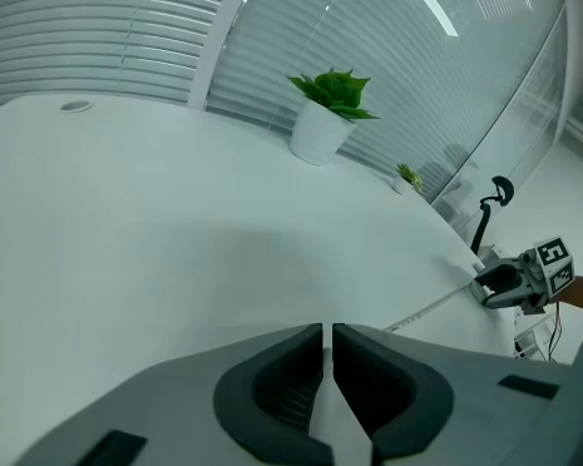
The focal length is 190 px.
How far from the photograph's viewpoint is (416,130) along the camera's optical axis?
52.9cm

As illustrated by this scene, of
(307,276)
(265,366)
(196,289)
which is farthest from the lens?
(307,276)

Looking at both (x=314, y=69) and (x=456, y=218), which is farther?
(x=456, y=218)

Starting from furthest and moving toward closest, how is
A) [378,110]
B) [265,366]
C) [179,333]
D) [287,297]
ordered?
[378,110] > [287,297] > [179,333] > [265,366]

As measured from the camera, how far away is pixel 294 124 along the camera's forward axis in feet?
1.423

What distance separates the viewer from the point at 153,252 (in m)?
0.119

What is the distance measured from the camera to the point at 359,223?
0.268 metres

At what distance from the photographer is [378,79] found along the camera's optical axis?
15.02 inches

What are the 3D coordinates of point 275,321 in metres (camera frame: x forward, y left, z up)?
(0.120, 0.012, -0.058)

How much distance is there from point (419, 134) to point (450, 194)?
0.659 metres

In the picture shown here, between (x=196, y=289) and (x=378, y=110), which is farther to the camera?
(x=378, y=110)

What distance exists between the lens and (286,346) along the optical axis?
0.270ft

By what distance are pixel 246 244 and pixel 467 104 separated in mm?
936

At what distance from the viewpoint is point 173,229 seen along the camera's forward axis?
0.454 feet

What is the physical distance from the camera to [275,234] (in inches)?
7.13

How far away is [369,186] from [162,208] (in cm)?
40.6

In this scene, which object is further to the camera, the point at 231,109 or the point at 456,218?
the point at 456,218

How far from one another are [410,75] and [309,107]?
1.314 feet

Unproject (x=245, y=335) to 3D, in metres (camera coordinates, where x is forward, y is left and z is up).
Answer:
(0.106, 0.029, -0.061)

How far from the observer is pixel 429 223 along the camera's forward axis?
449 millimetres

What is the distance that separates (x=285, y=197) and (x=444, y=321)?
26.3 cm

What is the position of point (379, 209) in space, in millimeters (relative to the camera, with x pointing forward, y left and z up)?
(341, -169, 46)

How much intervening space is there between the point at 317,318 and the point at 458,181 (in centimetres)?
123.7
